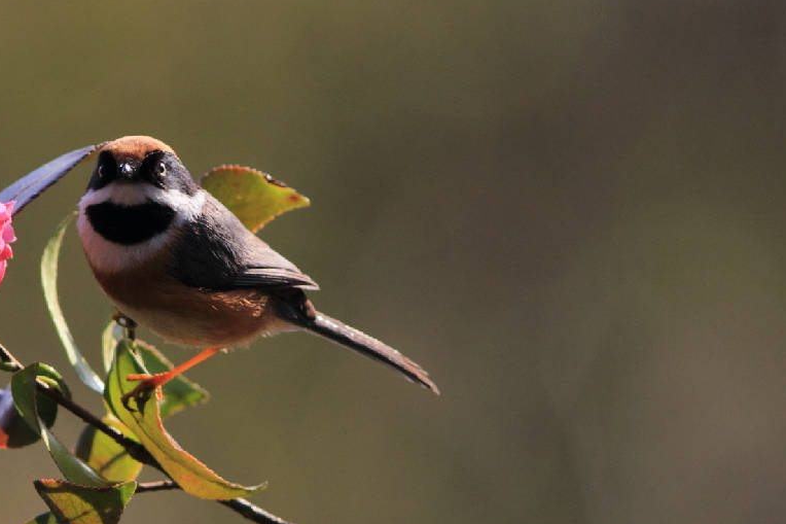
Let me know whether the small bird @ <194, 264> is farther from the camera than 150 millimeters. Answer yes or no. Yes.
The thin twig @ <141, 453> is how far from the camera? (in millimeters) 348 millimeters.
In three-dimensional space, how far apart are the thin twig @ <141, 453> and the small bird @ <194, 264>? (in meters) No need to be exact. approx 0.05 meters
